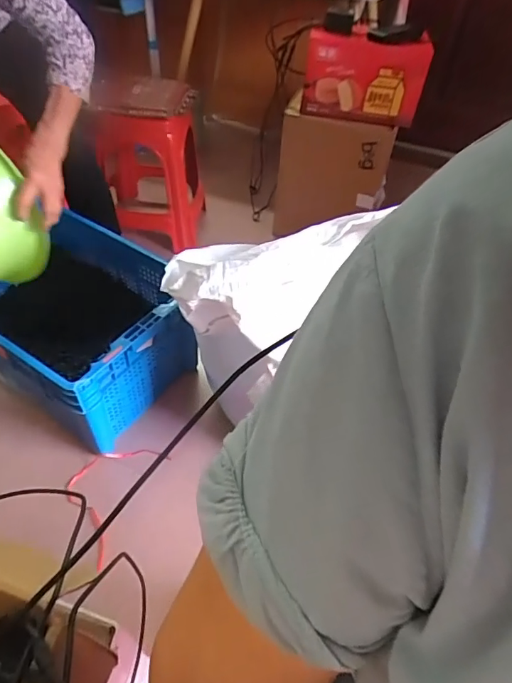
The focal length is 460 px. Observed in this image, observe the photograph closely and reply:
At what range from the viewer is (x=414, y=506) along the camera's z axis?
0.156 meters

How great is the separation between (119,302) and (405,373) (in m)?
1.207

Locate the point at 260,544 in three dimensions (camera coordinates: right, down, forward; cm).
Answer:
(0.2, 8.8, 20.1)

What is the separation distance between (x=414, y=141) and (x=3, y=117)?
1873 mm

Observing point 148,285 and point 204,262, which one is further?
point 148,285

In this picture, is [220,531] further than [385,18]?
No

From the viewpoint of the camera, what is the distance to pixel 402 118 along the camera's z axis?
55.13 inches

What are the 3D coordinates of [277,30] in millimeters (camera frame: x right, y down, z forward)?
(64, -912, 1364)

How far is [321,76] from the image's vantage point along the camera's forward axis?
4.377 ft

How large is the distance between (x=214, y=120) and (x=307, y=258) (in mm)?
1956

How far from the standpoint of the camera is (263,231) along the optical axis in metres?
1.852

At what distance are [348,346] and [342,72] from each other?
1406 mm

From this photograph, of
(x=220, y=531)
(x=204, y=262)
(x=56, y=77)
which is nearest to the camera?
(x=220, y=531)

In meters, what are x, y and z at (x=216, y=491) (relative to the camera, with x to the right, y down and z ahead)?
(-0.019, 0.071, 0.219)

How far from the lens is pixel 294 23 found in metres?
1.335

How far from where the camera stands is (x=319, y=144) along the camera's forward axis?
4.682ft

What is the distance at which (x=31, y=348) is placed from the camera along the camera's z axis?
1248 millimetres

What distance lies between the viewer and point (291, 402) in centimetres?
20.0

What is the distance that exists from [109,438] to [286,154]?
0.997 m

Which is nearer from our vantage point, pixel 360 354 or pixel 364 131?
pixel 360 354

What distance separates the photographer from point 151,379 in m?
1.112

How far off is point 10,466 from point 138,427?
0.304 metres

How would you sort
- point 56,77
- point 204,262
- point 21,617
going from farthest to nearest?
1. point 56,77
2. point 204,262
3. point 21,617
